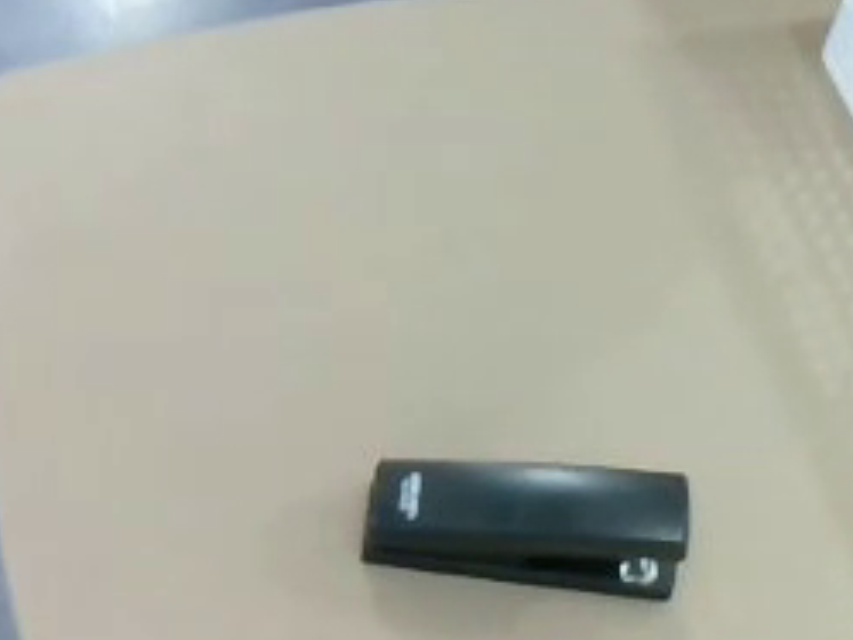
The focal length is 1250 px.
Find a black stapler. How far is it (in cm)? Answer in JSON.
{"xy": [518, 525], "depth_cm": 42.6}
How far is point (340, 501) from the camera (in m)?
0.464
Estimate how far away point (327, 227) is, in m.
0.509
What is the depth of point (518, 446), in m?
0.491
